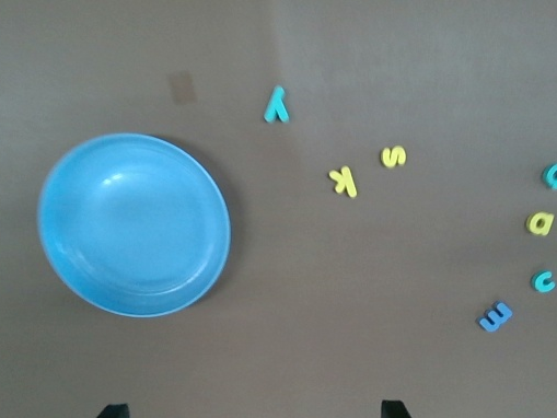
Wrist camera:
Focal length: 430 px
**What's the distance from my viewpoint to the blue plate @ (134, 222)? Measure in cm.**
46.0 cm

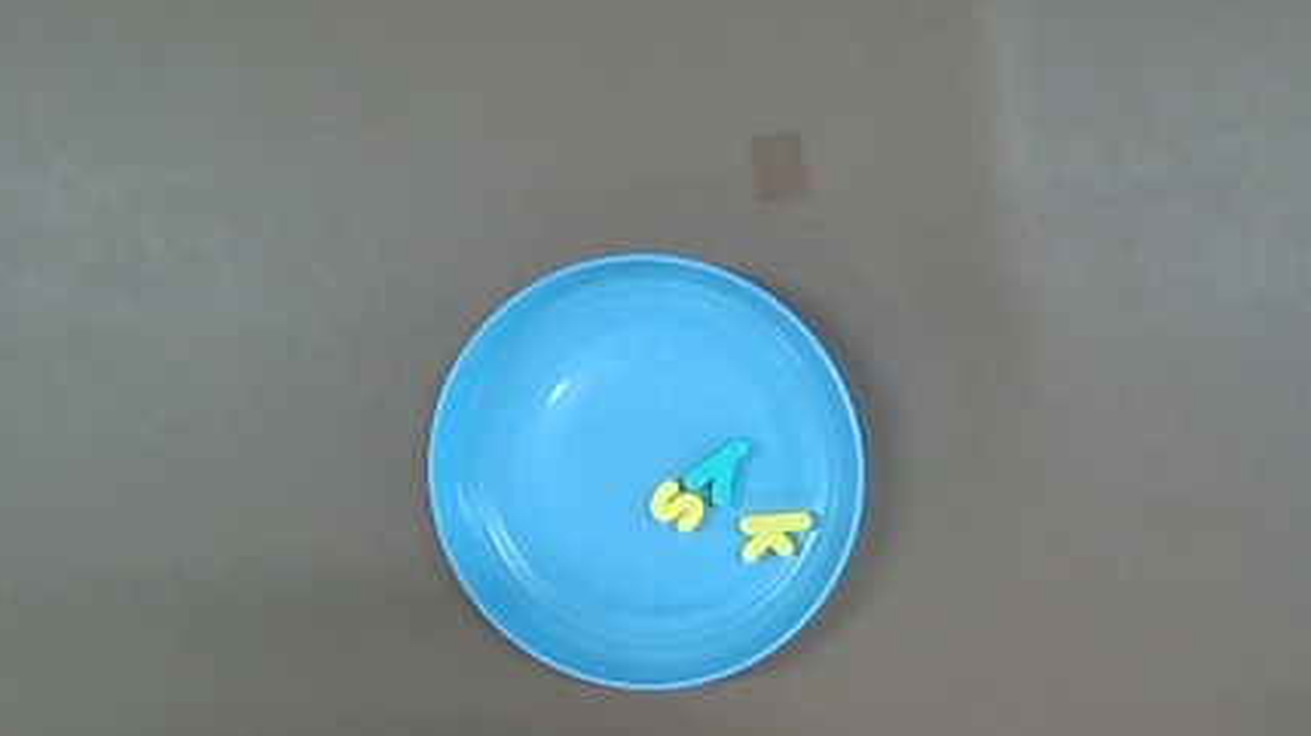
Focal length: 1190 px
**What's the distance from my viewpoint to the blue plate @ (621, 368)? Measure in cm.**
54.6 cm

